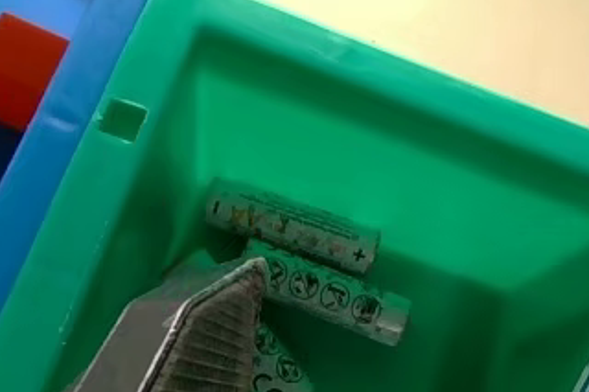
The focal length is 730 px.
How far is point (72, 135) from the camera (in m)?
0.138
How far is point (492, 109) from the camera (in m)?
0.147
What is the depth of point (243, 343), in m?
0.089
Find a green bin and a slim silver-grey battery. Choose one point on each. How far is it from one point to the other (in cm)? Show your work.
Green bin: at (542, 240), depth: about 17.8 cm
Slim silver-grey battery: at (300, 282), depth: about 19.1 cm
Gap across the image: about 6.1 cm
Depth gap = 19.1 - 17.8 = 1.3 cm
Total distance = sqrt(gap across the image^2 + depth gap^2) = sqrt(6.1^2 + 1.3^2) = 6.2 cm
